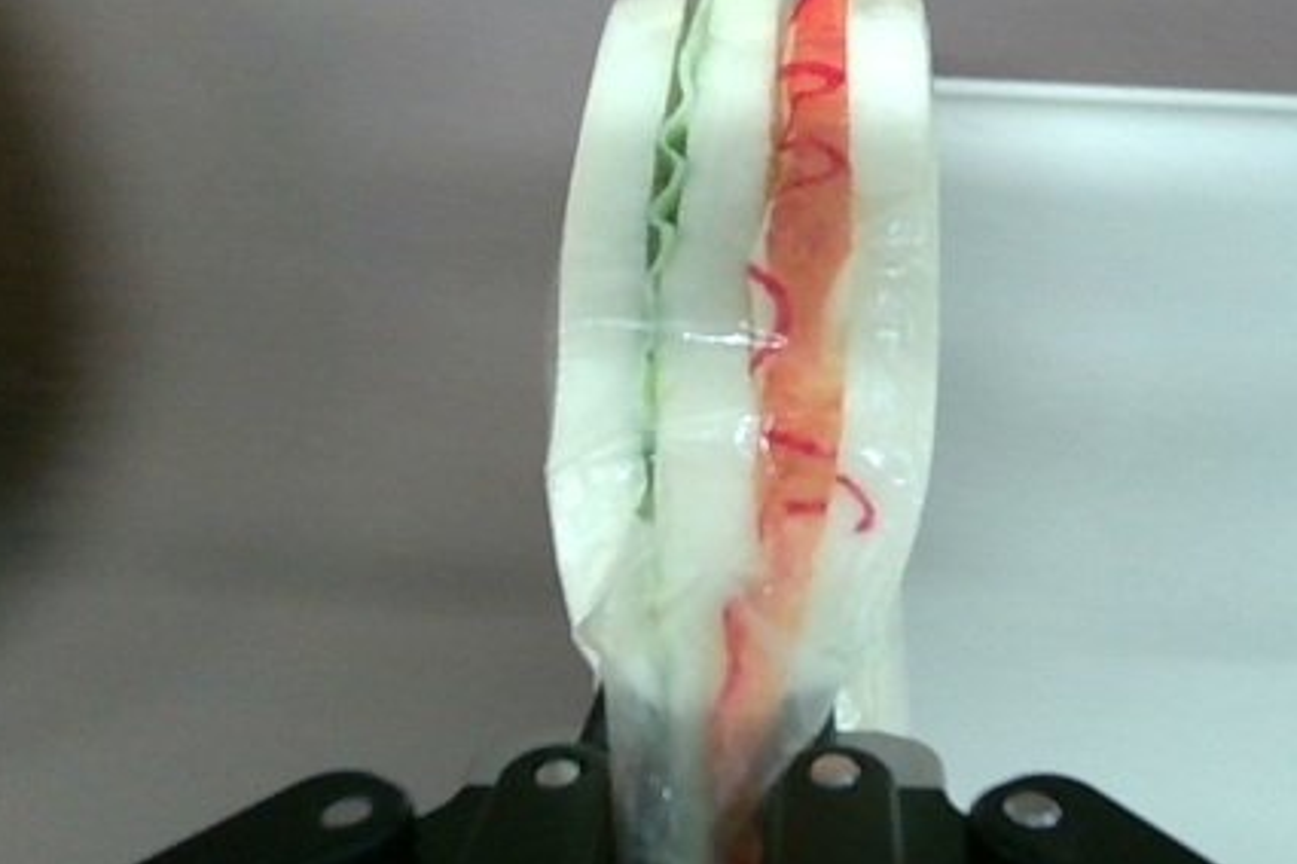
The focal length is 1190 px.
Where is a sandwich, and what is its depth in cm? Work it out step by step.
Position in the image: (749, 377)
Endpoints: (547, 468), (924, 492)
Size in the image = sqrt((924 - 547)^2 + (492 - 468)^2) = 378 px
True size ≈ 4.3 cm
Distance from the camera = focal length * true size / size in the image = 1190 * 4.3 / 378 = 13.5 cm
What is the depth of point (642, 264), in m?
0.142
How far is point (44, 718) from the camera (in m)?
0.321
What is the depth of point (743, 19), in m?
0.163
